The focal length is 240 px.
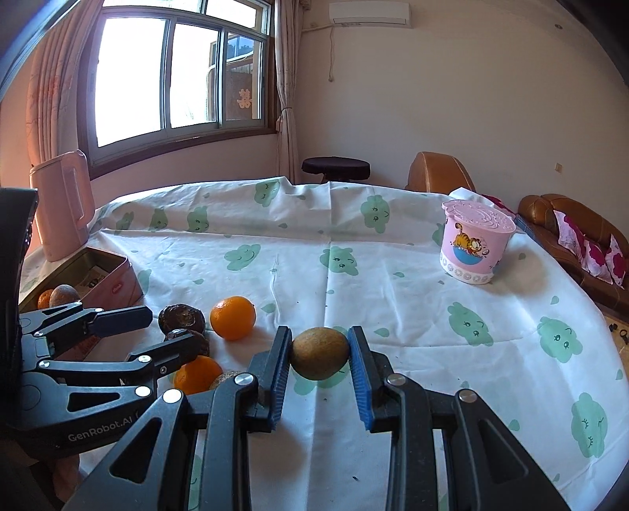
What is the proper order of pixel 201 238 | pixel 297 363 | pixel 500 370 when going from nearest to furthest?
pixel 297 363 < pixel 500 370 < pixel 201 238

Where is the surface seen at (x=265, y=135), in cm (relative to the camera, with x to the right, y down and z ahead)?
(-47.7, -124.3, 194.1)

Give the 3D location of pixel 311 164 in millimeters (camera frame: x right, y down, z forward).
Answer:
(-45, -890, 1895)

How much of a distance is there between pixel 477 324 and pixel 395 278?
0.110m

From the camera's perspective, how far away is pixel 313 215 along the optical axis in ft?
1.139

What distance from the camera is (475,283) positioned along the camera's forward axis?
261mm

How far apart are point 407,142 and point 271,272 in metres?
2.287

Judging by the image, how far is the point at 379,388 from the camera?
0.236 ft

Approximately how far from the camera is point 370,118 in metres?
1.965

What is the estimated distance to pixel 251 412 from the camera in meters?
0.065

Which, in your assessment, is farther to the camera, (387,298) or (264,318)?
(387,298)

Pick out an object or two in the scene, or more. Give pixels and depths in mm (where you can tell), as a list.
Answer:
- large round table (393, 275): 276 mm
- tin (114, 271): 187 mm
- dark round stool (336, 168): 1851 mm
- brown kiwi (319, 352): 103 mm
- pink kettle (63, 204)
- air conditioner (369, 14)

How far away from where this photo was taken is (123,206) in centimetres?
37.4

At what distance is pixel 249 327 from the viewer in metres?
0.188

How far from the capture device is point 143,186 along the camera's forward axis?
41.07 inches

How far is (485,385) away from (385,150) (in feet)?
7.799

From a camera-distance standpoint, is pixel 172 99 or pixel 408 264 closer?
pixel 408 264

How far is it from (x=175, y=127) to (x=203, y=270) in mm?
1501
